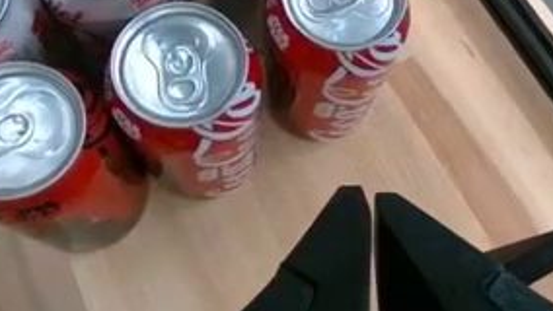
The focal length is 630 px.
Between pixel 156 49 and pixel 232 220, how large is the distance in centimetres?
16.6

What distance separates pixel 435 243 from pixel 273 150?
0.329m

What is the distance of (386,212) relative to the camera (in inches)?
3.63

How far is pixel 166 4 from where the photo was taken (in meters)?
0.258

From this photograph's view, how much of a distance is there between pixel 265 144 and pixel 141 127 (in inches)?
6.42

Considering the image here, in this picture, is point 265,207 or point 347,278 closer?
point 347,278

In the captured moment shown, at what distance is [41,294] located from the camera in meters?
0.390

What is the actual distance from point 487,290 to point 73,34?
0.251 m

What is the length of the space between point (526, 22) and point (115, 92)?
1.026 feet

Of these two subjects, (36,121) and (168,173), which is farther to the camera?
(168,173)

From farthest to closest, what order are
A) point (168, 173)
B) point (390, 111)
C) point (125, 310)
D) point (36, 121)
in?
point (390, 111) > point (125, 310) > point (168, 173) > point (36, 121)

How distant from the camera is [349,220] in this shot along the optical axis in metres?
0.090

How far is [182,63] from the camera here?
25.3 cm

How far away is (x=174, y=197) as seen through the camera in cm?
40.2

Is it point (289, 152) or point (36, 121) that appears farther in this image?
point (289, 152)

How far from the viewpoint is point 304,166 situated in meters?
0.409

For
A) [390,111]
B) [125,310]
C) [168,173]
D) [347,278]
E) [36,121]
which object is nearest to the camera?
[347,278]

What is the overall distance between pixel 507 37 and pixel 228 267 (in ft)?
0.839

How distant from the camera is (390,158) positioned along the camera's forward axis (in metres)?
0.417

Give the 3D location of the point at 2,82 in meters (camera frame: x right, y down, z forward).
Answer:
(-0.104, -0.028, 0.248)

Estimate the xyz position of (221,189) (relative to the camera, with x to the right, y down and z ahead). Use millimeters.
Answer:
(-30, 18, 353)

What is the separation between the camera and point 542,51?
1.393 feet

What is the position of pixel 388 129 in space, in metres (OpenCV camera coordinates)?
(0.076, -0.018, 0.423)
